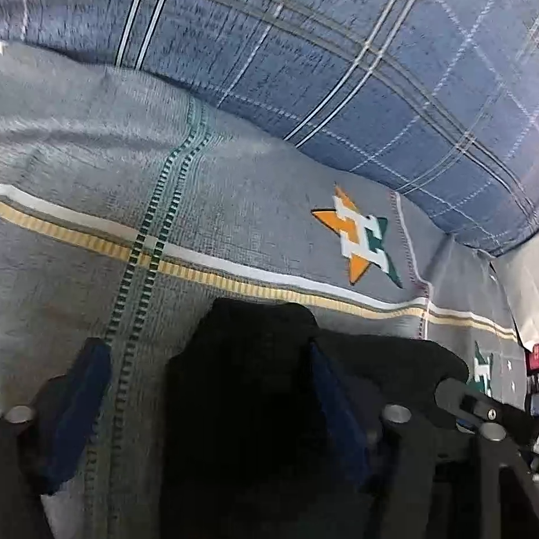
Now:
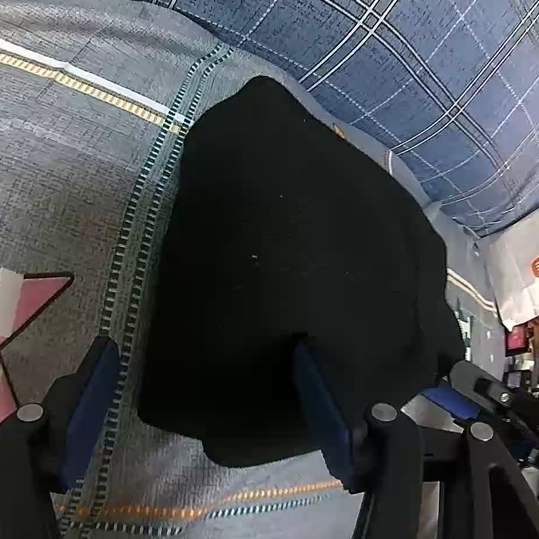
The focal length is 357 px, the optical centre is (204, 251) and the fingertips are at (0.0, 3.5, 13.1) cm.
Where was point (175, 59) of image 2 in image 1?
[144, 158]
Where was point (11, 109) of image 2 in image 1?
out of view
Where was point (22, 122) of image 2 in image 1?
out of view
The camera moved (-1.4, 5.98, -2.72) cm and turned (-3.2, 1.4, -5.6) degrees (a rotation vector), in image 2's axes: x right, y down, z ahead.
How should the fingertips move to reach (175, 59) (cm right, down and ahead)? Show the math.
In image 1: (144, 158)
Lens distortion: too large to triangulate
Depth ≈ 22.1 cm
Right of the camera ≈ -2.0 cm
Down from the camera ≈ -13.3 cm
Offset = (right, down, depth) - fingertips = (-2.0, -13.3, 22.1) - (0.0, 3.5, 13.1) = (-2.0, -16.8, 9.0) cm
Between the fingers? no
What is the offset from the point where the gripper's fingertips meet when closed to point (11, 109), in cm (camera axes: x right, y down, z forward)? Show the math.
In image 1: out of view, so can't triangulate
Depth ≈ 15.6 cm
Right of the camera ≈ -10.1 cm
Down from the camera ≈ -7.5 cm
Offset = (right, down, depth) - fingertips = (-10.1, -7.5, 15.6) - (0.0, 3.5, 13.1) = (-10.1, -11.0, 2.5) cm
Between the fingers? no
